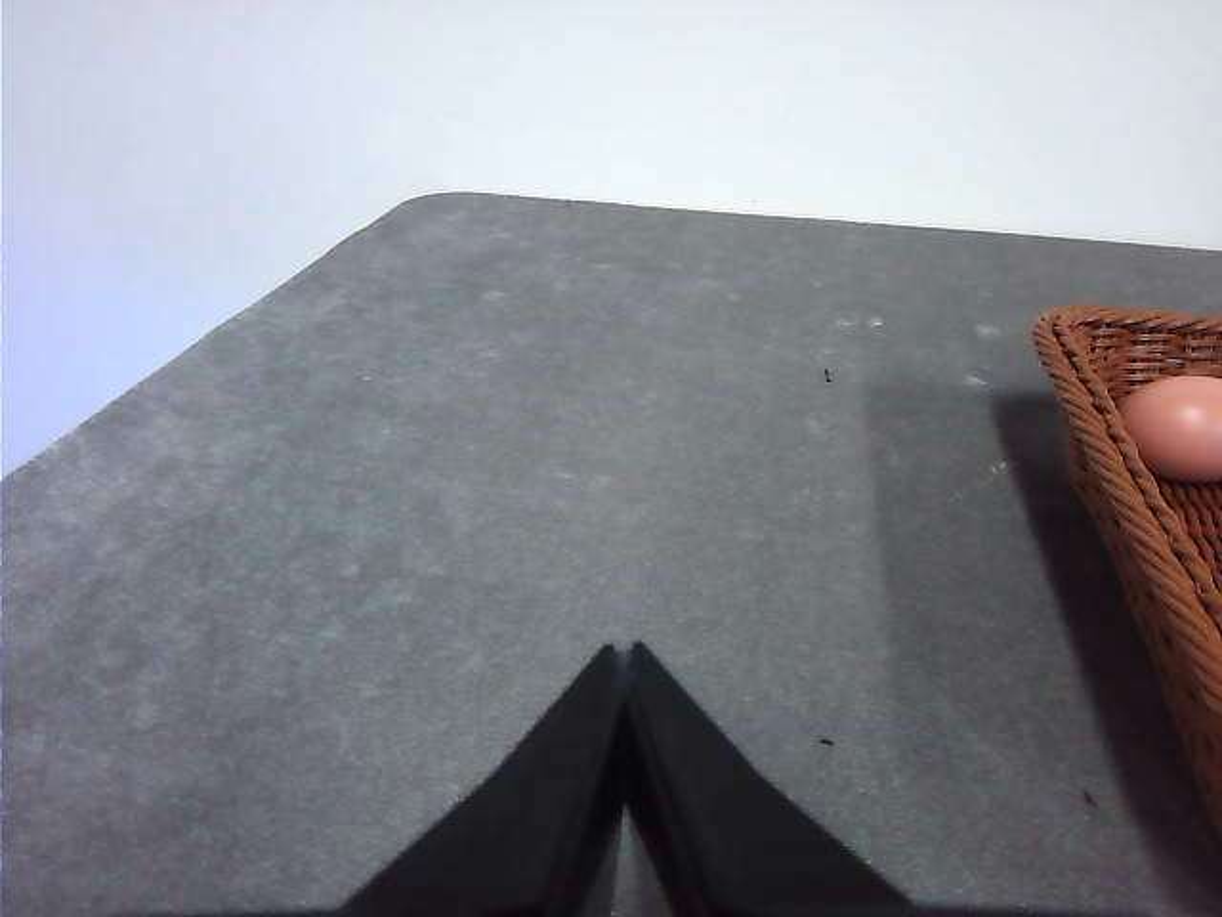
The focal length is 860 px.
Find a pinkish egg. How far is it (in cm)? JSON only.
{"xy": [1173, 415], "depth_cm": 35.7}
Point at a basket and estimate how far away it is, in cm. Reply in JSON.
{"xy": [1152, 533], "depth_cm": 25.5}
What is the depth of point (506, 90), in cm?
69.8
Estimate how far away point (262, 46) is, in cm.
71.3
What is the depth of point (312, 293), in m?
0.562
